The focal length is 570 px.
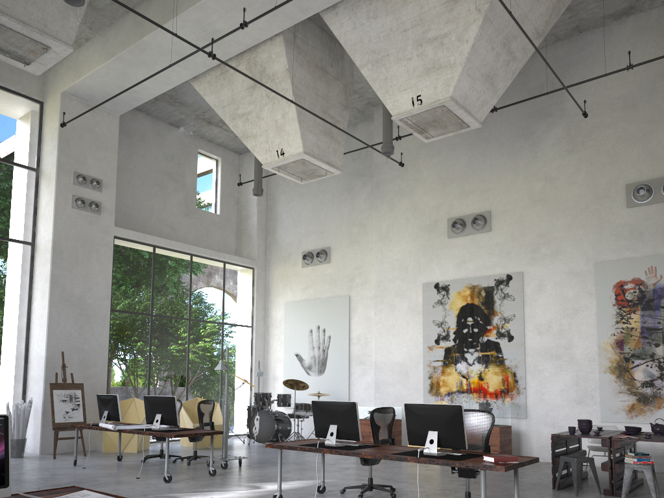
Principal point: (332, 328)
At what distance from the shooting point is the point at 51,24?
7.25 m

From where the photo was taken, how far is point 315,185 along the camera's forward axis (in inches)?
639

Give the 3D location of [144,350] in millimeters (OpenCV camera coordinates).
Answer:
(-9810, 1163, 29763)

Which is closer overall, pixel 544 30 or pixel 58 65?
pixel 544 30

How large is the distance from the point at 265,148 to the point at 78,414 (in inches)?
258

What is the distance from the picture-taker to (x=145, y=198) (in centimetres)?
1491

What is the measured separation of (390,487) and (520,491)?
6.08 ft

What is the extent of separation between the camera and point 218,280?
44722 mm

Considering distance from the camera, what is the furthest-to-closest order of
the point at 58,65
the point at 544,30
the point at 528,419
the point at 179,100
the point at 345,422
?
the point at 179,100
the point at 58,65
the point at 528,419
the point at 544,30
the point at 345,422

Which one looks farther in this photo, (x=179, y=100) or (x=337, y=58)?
(x=179, y=100)

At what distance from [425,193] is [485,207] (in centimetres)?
162

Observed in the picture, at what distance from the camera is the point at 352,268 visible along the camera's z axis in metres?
15.2

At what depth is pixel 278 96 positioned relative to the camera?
10781 mm

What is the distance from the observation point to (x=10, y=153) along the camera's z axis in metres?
29.9

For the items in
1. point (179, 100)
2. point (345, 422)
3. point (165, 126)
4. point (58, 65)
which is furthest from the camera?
point (165, 126)

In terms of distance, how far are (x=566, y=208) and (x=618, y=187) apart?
3.22ft

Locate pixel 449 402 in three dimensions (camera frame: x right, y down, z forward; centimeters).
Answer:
(259, 164, 1259)

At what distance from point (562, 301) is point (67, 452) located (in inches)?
421

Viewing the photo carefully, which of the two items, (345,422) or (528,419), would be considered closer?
(345,422)

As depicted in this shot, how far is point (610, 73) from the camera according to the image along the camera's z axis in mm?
9704

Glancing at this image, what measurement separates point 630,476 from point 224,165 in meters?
13.9

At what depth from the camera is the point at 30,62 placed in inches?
304

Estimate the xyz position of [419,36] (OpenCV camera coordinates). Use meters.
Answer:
(1.39, -4.60, 8.99)
